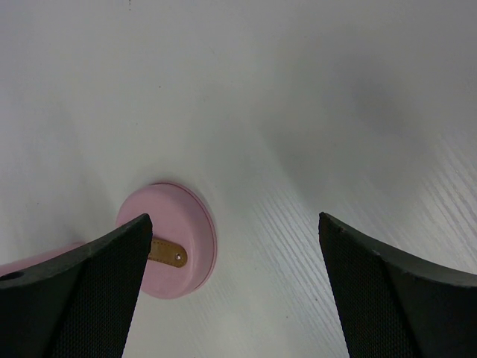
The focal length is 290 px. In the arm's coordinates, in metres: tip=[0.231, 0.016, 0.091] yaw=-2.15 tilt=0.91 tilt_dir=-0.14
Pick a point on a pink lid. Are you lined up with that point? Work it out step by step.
Pink lid: pixel (181, 220)
Going straight down, the gripper lands at: (286, 199)
Offset right in the picture ≈ -0.082 m
Offset up in the picture ≈ -0.019 m
Picture right, in the arm's axes = (cos(yaw), sin(yaw)) = (cos(-2.15), sin(-2.15)) = (-0.547, -0.837)
Picture up, in the arm's axes = (-sin(yaw), cos(yaw)) = (0.837, -0.547)
Move = offset right · picture right + offset up · picture up = -0.082 · (-0.547, -0.837) + (-0.019) · (0.837, -0.547) = (0.029, 0.079) m
Target = tip + move = (0.231, 0.016) + (0.029, 0.079) = (0.260, 0.095) m
Length of the move = √(0.029² + 0.079²) = 0.084 m
Lined up (within 0.02 m)? 0.084 ≥ 0.02, so no
